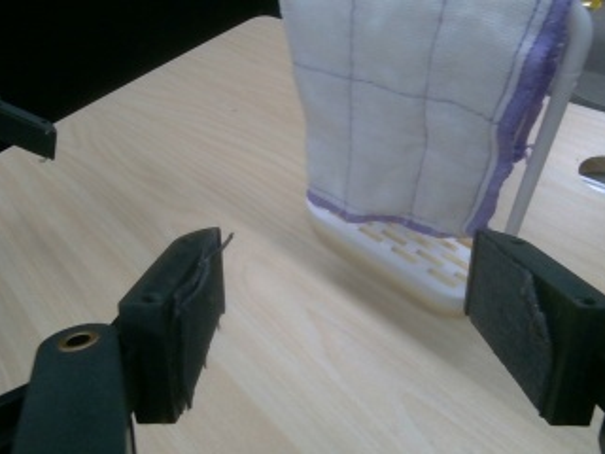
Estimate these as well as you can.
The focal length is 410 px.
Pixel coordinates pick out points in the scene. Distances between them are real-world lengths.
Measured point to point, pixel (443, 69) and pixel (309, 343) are 18.7 cm apart.
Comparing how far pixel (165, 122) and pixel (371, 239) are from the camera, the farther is pixel (165, 122).
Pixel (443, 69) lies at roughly 17.8 cm from the camera.
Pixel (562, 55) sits 15.4 cm from the camera.
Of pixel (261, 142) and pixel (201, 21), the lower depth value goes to pixel (261, 142).
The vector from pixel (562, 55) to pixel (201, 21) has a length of 113.7 cm.
